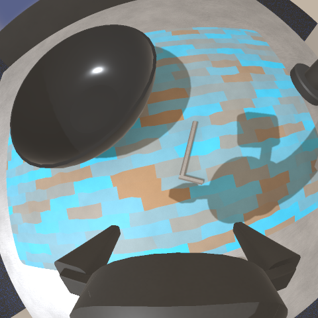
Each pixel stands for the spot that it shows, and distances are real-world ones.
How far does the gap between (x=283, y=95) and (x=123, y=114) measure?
246 mm

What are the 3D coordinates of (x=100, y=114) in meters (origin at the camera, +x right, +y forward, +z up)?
(-0.078, 0.197, 0.058)

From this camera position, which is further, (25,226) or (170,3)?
(170,3)

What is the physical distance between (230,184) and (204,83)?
140mm

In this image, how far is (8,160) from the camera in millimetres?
206

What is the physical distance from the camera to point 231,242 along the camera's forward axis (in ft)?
0.505

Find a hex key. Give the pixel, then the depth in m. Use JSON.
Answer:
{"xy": [186, 158], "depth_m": 0.174}

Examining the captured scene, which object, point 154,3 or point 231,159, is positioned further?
point 154,3

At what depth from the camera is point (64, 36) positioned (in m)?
0.269

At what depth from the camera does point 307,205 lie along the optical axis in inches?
5.87

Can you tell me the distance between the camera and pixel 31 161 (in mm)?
120

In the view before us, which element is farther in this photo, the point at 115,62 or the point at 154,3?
the point at 154,3

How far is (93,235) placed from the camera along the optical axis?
0.555 feet

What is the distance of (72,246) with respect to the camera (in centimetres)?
16.8

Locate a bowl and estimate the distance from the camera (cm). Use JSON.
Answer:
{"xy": [83, 96], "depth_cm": 20.7}

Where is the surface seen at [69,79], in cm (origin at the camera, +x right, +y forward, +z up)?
(-14.0, 20.0, 12.1)

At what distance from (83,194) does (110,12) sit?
0.425m

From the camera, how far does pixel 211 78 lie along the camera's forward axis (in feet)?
0.657
